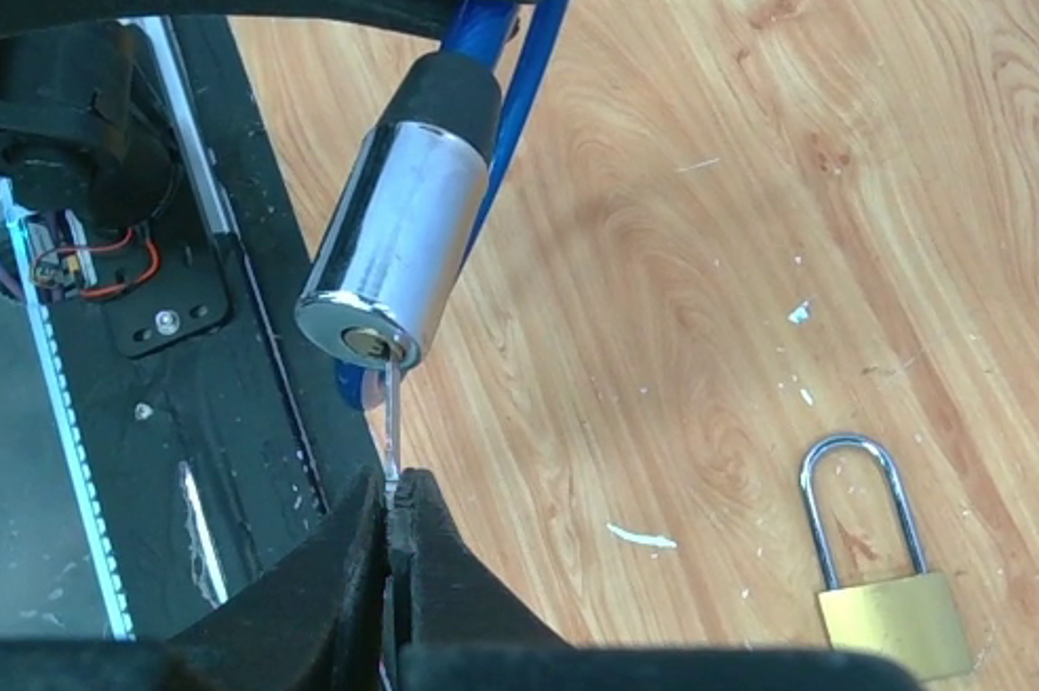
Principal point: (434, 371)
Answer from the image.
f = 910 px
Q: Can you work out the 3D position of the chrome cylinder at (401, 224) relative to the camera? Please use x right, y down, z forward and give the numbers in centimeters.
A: -0.6, -2.5, 15.5
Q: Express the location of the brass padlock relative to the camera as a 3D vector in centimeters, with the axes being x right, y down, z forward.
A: 20.7, 11.2, 40.8
